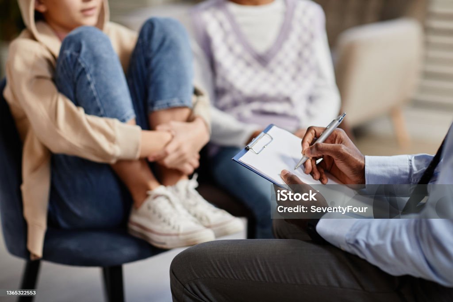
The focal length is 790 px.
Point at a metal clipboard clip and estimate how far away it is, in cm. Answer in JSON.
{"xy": [256, 140], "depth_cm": 172.9}
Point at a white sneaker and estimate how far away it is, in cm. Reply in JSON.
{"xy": [166, 222], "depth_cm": 196.0}
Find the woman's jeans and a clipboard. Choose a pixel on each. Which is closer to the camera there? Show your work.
Woman's jeans: at (117, 101), depth ≈ 196.1 cm
Clipboard: at (275, 156), depth ≈ 170.7 cm
Comparison: 170.7 < 196.1
Closer: clipboard
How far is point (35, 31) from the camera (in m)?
2.021
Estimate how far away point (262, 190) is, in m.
2.210
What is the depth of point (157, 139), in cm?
202.1
